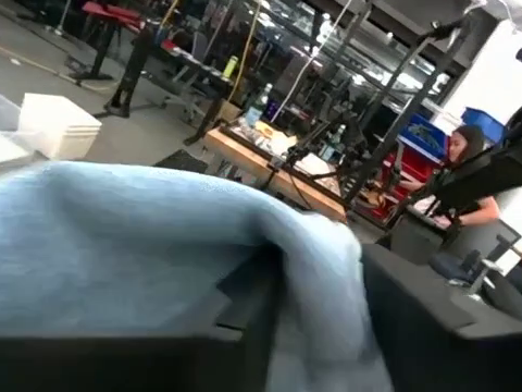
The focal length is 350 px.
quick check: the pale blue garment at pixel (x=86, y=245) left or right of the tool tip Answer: left
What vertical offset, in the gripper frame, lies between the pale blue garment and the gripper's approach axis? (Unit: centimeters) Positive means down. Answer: -0.9
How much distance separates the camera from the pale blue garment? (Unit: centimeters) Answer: 10.0
